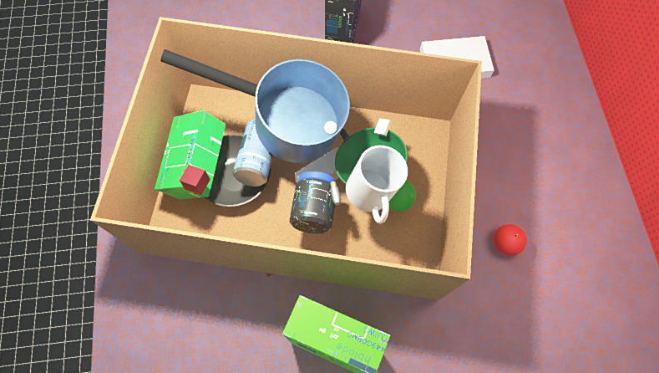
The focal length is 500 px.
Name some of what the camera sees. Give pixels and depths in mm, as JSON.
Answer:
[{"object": "box", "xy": [336, 337], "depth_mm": 736}, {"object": "block", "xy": [195, 179], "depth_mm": 879}, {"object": "ball", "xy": [403, 197], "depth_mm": 972}, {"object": "pot", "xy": [286, 104], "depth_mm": 986}]

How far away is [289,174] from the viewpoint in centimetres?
105.5

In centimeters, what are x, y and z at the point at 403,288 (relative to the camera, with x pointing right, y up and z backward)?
(13.6, -18.5, -91.0)

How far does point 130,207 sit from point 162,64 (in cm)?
28.0

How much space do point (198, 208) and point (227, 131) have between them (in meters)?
0.183

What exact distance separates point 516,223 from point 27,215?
1767mm

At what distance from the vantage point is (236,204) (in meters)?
0.983

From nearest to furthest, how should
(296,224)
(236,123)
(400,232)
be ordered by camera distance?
(296,224)
(400,232)
(236,123)

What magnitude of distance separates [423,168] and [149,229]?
567 millimetres

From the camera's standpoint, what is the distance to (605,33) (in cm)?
108.4

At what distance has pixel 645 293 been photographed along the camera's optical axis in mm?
975

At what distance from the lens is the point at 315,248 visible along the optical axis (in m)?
0.998

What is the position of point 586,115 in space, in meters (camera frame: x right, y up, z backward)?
(0.578, 0.158, -1.117)

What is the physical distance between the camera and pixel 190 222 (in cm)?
101.5

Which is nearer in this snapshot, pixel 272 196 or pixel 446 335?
pixel 446 335

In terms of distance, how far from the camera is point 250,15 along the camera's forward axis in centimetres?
120.7

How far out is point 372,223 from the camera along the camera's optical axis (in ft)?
3.339
